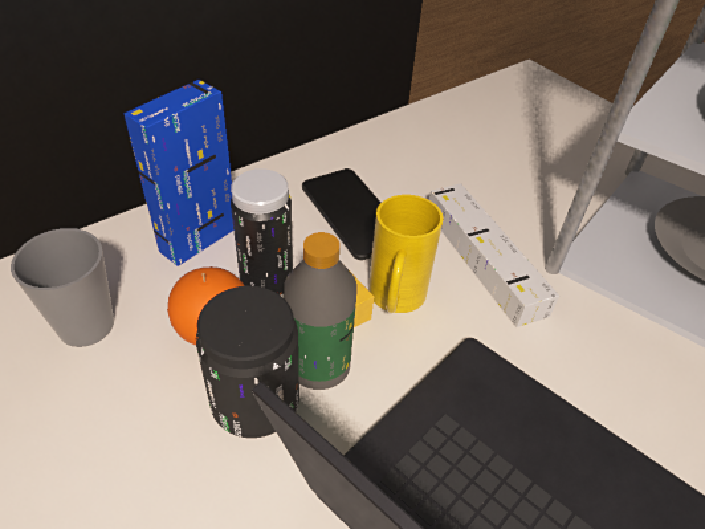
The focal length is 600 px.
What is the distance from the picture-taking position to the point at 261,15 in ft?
3.425

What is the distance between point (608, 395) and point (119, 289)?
1.721ft

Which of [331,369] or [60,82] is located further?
[60,82]

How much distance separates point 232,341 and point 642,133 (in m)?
0.424

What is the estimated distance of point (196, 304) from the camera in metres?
0.560

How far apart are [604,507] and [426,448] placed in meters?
0.152

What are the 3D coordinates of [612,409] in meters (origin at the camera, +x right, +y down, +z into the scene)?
(0.249, 0.140, 0.588)

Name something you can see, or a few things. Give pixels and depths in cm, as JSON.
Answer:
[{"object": "jar", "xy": [247, 355], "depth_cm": 45.7}, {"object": "phone", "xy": [346, 208], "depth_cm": 76.4}, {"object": "box", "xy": [493, 257], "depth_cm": 67.5}]

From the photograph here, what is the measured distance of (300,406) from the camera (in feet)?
1.865

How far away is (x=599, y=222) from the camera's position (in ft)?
2.522

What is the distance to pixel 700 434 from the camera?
22.62 inches

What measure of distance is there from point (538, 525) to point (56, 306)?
1.517 ft

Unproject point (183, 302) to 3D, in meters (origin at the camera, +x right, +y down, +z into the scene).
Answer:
(-0.162, 0.037, 0.563)

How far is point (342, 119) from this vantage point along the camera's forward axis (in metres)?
1.320

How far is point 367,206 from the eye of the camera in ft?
2.524

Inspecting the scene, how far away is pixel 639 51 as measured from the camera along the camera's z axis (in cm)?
52.4
